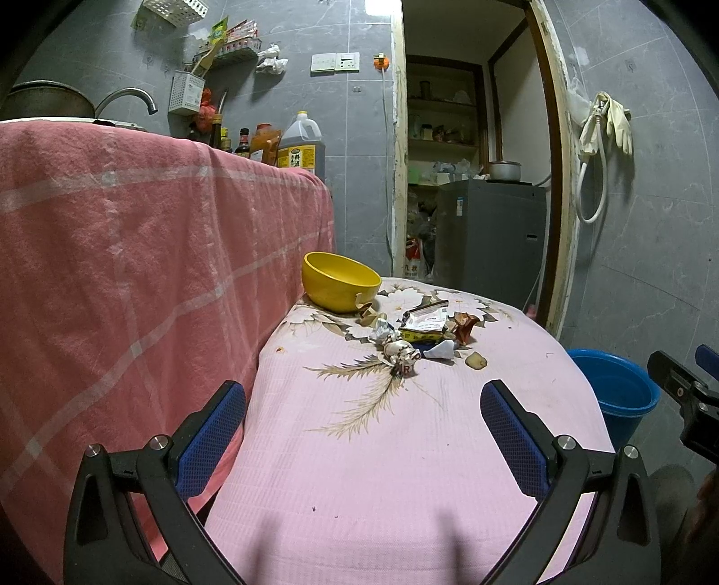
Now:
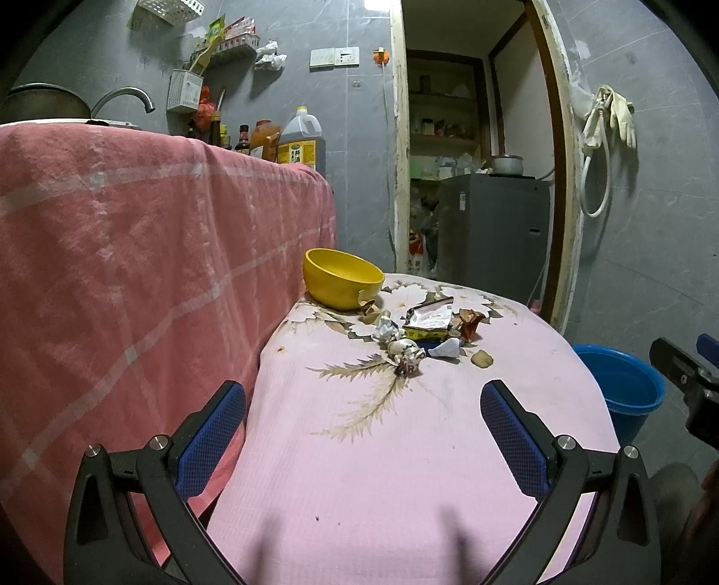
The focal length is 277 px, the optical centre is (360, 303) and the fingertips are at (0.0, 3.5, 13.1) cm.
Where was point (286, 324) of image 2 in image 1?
[284, 325]
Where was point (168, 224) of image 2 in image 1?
[174, 224]
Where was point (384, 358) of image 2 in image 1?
[380, 359]
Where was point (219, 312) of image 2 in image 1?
[221, 311]
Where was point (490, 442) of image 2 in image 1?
[488, 441]
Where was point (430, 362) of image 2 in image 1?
[426, 364]
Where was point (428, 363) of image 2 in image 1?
[424, 365]
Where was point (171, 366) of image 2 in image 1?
[174, 363]
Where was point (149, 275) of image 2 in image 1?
[155, 273]
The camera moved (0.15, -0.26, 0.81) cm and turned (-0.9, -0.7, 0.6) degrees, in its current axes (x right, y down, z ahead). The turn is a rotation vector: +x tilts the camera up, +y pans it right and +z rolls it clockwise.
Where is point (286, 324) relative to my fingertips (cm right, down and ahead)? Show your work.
Same point in image 1: (284, 325)
Lens distortion: small
With the camera's turn undone = (284, 325) rotated by (0.9, 0.7, -0.6) degrees = (288, 321)
Shift in y = 321 − 324 = -3 px, too small to triangulate
Depth ≈ 37.1 cm
Right of the camera ≈ -10.3 cm
Down from the camera ≈ 2.9 cm
Offset = (right, down, depth) − fingertips = (-10.3, 2.9, 37.1) − (0.0, 3.5, 13.1) = (-10.3, -0.6, 24.0) cm
Between the fingers? no
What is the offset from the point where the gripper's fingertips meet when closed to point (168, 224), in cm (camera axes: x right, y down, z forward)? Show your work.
Same point in image 1: (174, 224)
Lens distortion: too large to triangulate
Depth ≈ 15.3 cm
Right of the camera ≈ -13.5 cm
Down from the camera ≈ -5.5 cm
Offset = (right, down, depth) − fingertips = (-13.5, -5.5, 15.3) − (0.0, 3.5, 13.1) = (-13.5, -9.0, 2.2) cm
Between the fingers? no
